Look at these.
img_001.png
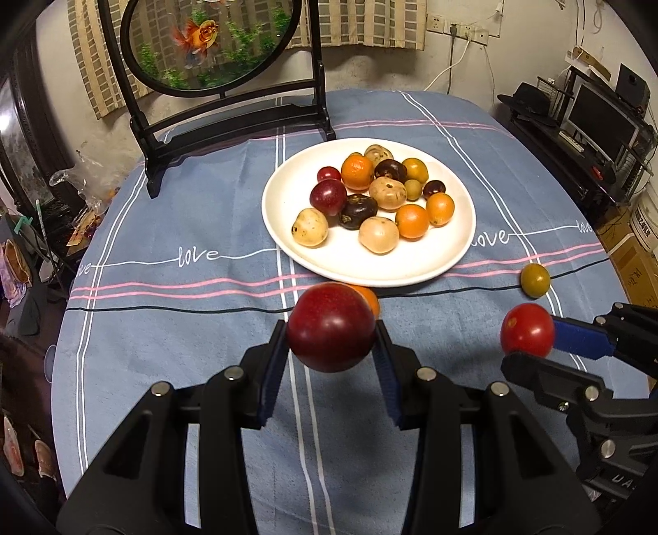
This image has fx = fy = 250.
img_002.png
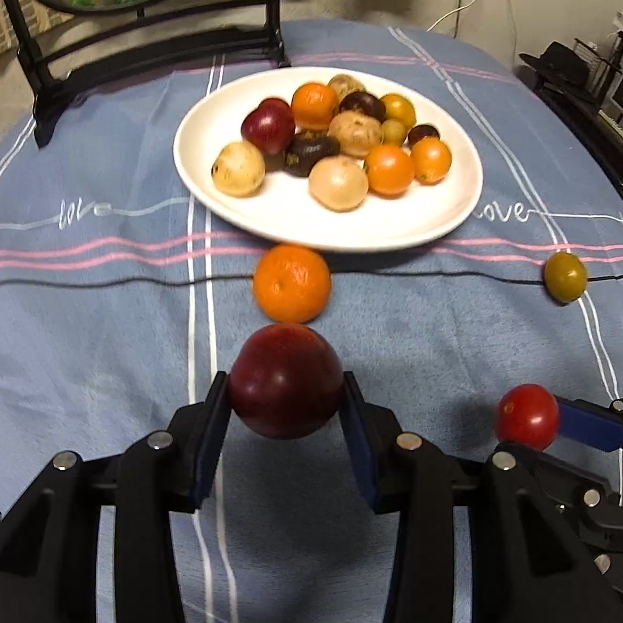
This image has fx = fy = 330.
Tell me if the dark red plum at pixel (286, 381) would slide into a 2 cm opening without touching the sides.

no

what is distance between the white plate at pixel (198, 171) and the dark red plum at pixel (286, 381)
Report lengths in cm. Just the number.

18.8

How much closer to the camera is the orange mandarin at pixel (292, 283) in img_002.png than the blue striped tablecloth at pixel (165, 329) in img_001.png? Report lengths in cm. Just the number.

5.2

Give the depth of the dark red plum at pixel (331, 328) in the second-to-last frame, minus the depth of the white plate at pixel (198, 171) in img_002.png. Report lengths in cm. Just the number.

-13.0

